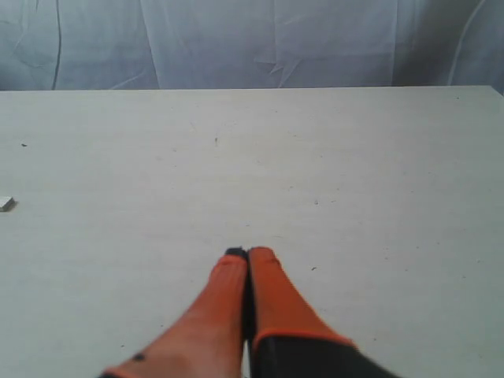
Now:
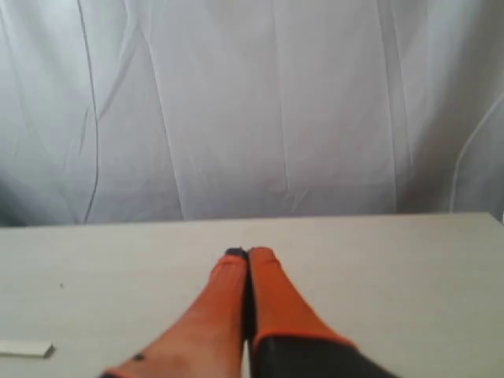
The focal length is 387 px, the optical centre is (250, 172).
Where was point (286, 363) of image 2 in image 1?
on the gripper
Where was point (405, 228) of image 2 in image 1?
[401, 97]
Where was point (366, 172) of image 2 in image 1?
[364, 39]
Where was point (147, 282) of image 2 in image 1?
[119, 142]
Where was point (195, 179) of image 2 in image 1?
[172, 45]
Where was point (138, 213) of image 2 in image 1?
[109, 84]
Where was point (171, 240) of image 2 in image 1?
[145, 105]
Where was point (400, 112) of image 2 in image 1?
out of view
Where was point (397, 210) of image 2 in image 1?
[391, 86]
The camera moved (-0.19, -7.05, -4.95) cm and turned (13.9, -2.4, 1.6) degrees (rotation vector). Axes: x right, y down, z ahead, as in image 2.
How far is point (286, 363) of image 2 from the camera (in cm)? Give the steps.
Match in image 1: it moves with the camera, so can't triangulate
Depth by eye ≈ 6.2 cm
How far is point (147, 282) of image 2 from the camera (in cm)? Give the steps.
Match in image 1: (119, 142)
Lens distortion: small
With the camera's turn undone = (119, 142) rotated by (-13.9, 2.4, -1.6) degrees = (136, 240)
Parallax in y = 240 - 282 = -42 px
Pixels from centre = 240 - 172 = 68 px
Depth = (focal length · move down - pixels from centre · move ahead) / parallax = (387 · (-7.05) - 68 · (-4.95)) / (-42) = (-2728.35 - (-336.6)) / (-42) = -2391.75 / (-42) = 56.9 cm
